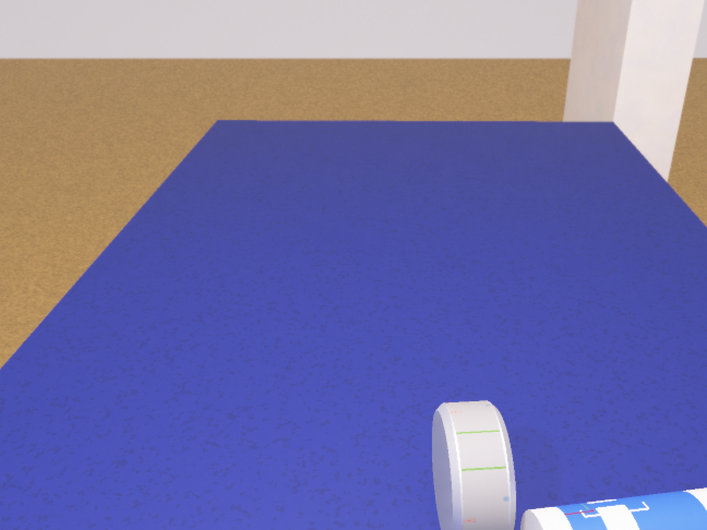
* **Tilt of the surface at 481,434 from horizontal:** 16 deg
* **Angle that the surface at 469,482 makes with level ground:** 51 deg
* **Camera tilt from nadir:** 63 deg
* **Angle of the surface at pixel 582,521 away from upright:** 90 deg
